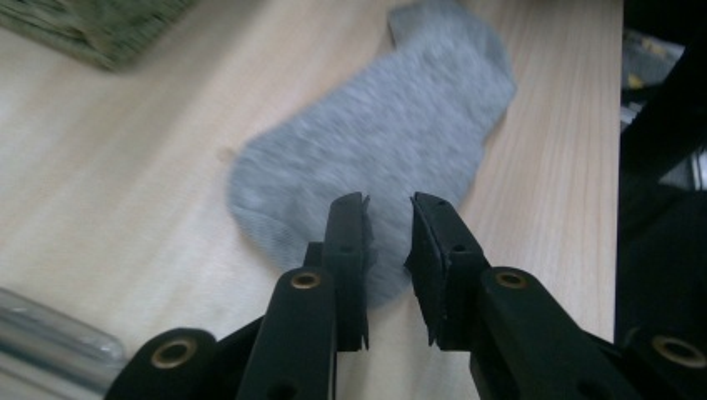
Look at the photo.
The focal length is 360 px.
Question: Can you tell how much farther the camera is from the spot at pixel (681, 290) than from the spot at pixel (534, 197)?
Answer: Around 3.8 cm deeper.

Question: Can you tell how much farther the camera is from the spot at pixel (167, 110) than from the spot at pixel (441, 232)?
Answer: Around 5.3 cm deeper.

Question: Can you tell how much farther the camera is from the spot at pixel (669, 299) than from the spot at pixel (294, 140)?
Answer: Around 6.4 cm deeper.

Question: Give the depth of the spot at pixel (167, 240) relative to the camera.
Answer: Roughly 11.3 cm from the viewpoint.

Question: If you stretched a string from the spot at pixel (669, 299) straight to the spot at pixel (294, 140), how long would it be?
Answer: That's roughly 20.3 cm.

Question: Roughly how far is the spot at pixel (167, 110) from the spot at pixel (681, 290) in the actual scene?
Answer: 25.3 cm

Question: Distance of the spot at pixel (167, 240) relative to the spot at pixel (534, 197)?
Answer: Straight line: 13.5 cm.

